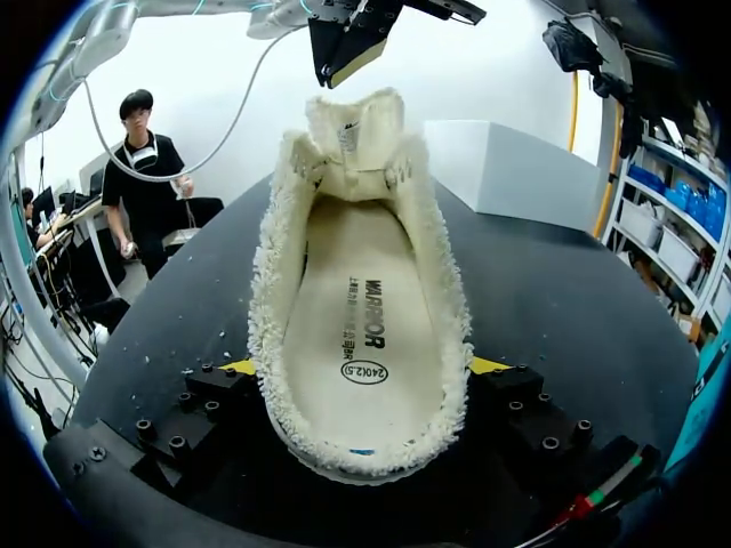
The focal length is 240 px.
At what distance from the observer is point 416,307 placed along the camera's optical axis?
0.115m

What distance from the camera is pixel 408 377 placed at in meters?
0.085

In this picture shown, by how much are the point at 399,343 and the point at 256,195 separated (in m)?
0.370

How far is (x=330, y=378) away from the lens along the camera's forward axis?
0.083 meters

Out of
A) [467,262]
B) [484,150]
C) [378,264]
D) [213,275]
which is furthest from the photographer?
[484,150]

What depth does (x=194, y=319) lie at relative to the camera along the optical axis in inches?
5.15

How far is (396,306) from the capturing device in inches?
4.57

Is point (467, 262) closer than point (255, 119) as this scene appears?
Yes

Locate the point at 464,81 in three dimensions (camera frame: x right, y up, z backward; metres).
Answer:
(0.620, 1.217, -1.090)

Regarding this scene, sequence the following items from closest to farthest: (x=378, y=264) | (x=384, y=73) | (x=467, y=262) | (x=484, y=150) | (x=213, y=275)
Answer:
(x=378, y=264) < (x=213, y=275) < (x=467, y=262) < (x=484, y=150) < (x=384, y=73)

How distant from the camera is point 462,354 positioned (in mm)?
73

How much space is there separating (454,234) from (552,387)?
0.196 meters

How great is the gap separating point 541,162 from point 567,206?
0.367 ft

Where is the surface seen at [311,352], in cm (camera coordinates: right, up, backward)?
(-2.3, -3.3, -9.2)

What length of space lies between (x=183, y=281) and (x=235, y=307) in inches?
2.93

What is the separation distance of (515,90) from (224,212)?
1.879m

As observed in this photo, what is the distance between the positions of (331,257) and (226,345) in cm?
8.3

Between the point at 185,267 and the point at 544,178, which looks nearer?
the point at 185,267

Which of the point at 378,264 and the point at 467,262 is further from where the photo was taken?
the point at 467,262

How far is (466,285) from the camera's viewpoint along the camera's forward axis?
7.09 inches

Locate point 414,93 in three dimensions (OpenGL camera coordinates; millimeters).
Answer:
(286, 1095, -1160)

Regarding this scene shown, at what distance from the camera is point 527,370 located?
0.234 feet

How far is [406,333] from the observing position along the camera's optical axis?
0.339ft
